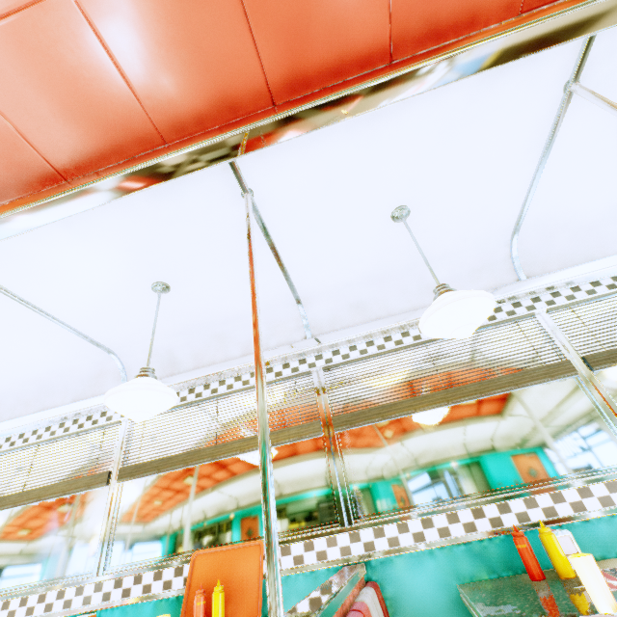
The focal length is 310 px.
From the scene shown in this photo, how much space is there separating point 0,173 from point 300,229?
1807 mm

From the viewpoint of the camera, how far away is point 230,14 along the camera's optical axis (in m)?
1.41

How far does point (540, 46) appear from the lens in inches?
60.0

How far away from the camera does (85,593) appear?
92.4 inches

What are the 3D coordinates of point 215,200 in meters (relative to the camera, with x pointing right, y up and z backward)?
(-0.61, 0.71, -2.01)

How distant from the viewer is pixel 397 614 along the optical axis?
6.14 ft

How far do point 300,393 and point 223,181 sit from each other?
1.84 m

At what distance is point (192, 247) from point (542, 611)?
2.63 m

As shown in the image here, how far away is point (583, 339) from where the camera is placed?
2.49 metres

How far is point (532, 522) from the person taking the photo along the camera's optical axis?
1.94 meters

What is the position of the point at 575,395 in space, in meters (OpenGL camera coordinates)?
(1.98, -0.65, -2.29)

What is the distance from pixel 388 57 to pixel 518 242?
1976mm

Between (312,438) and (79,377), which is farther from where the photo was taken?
(79,377)

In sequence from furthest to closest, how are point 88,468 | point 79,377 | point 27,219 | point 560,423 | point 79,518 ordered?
point 79,377
point 88,468
point 79,518
point 560,423
point 27,219

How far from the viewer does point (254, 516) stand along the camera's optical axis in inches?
93.8

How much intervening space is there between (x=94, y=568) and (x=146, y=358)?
1.72m

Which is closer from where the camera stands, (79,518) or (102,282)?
(102,282)

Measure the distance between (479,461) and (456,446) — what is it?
166 millimetres

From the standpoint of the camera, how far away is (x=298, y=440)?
2551 millimetres

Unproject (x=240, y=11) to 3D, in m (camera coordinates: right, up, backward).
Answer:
(-0.31, 1.35, -1.40)

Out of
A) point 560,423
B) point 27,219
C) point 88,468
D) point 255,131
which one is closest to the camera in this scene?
point 255,131

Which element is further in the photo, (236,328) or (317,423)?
(236,328)

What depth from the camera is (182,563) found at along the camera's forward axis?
2281mm
